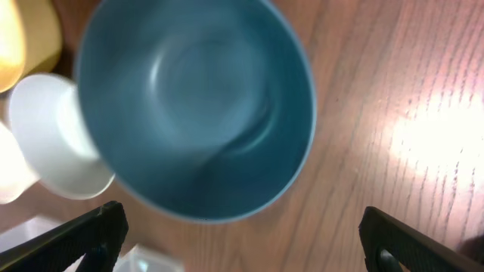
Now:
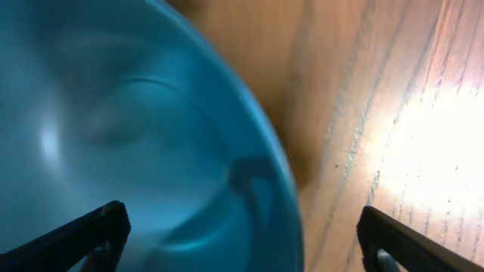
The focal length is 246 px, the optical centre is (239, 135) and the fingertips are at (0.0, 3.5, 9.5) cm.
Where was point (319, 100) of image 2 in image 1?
[328, 57]
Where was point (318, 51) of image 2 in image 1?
[330, 25]
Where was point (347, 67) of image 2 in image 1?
[347, 37]
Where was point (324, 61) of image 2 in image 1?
[333, 32]
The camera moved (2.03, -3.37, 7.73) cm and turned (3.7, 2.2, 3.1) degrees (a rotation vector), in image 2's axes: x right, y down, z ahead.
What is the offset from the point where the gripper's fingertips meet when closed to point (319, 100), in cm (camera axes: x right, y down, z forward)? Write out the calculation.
Same point in image 1: (328, 57)
Lens distortion: small
Corrected for the turn = (328, 57) rotated by (-3.7, -2.2, -3.1) degrees = (312, 71)
Shift in y = 71 - 100 = -29 px
Pixels from centre = 71 - 135 = -64 px
Depth = (focal length × move down - pixels from centre × move ahead) / shift = (246 × (-3.37) - (-64) × 7.73) / (-29) = (-829.02 - (-494.72)) / (-29) = -334.3 / (-29) = 11.5 cm
Right of the camera = (x - centre x) × depth / focal length = (319 - 239) × 11.5 / 246 = 3.7 cm
Down from the camera = (y - centre y) × depth / focal length = (100 - 135) × 11.5 / 246 = -1.6 cm
From the fingertips = (right, down, depth) - fingertips = (3.7, -1.6, 11.5) - (0.0, 3.5, 9.5) = (3.7, -5.1, 2.0) cm
Between the fingers? no
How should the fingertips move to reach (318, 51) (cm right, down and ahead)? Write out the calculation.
Same point in image 1: (330, 25)
Lens distortion: small
Corrected for the turn = (330, 25) rotated by (-3.7, -2.2, -3.1) degrees = (312, 41)
Shift in y = 41 - 51 = -10 px
Pixels from centre = 41 - 135 = -94 px
Depth = (focal length × move down - pixels from centre × move ahead) / shift = (246 × (-3.37) - (-94) × 7.73) / (-10) = (-829.02 - (-726.62)) / (-10) = -102.4 / (-10) = 10.2 cm
Right of the camera = (x - centre x) × depth / focal length = (318 - 239) × 10.2 / 246 = 3.3 cm
Down from the camera = (y - centre y) × depth / focal length = (51 - 135) × 10.2 / 246 = -3.5 cm
From the fingertips = (right, down, depth) - fingertips = (3.3, -3.5, 10.2) - (0.0, 3.5, 9.5) = (3.3, -7.0, 0.7) cm
Between the fingers? no
